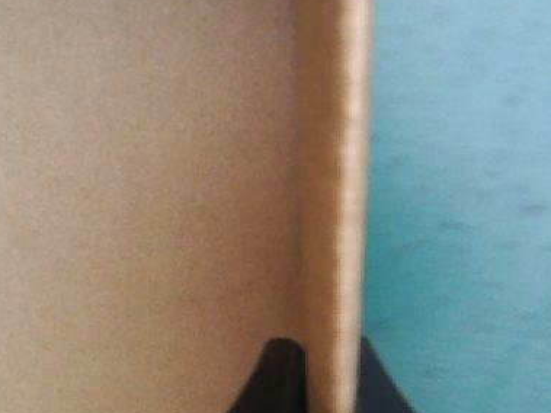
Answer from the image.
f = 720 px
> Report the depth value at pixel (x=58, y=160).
17.4 centimeters
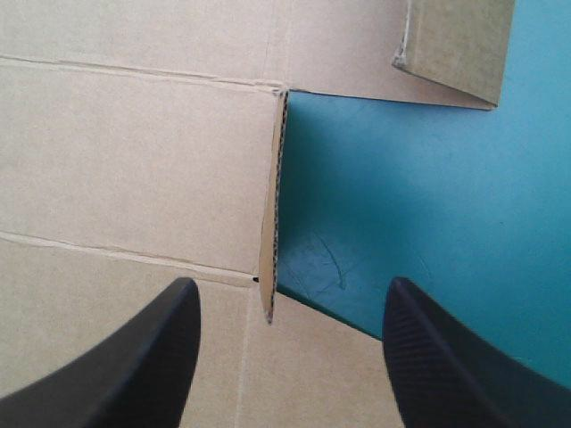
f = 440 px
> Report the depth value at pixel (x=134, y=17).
23.2 centimeters
